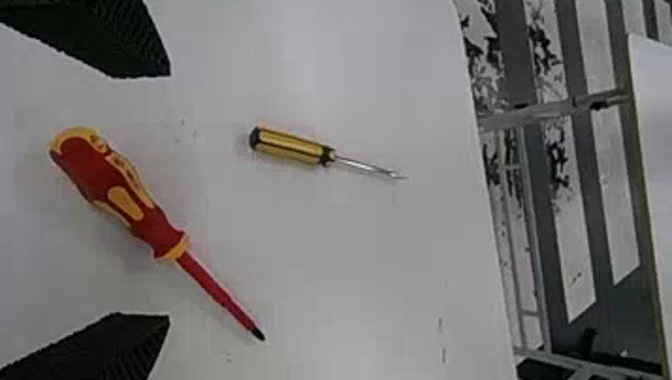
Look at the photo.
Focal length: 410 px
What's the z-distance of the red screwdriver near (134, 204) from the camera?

around 24.4cm

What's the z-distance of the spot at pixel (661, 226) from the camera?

around 102.3cm

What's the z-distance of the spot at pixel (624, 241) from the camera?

around 293.8cm

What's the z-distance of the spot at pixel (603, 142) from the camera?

around 281.7cm

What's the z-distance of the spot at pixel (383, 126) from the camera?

around 42.6cm

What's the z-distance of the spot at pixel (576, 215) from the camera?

around 248.3cm

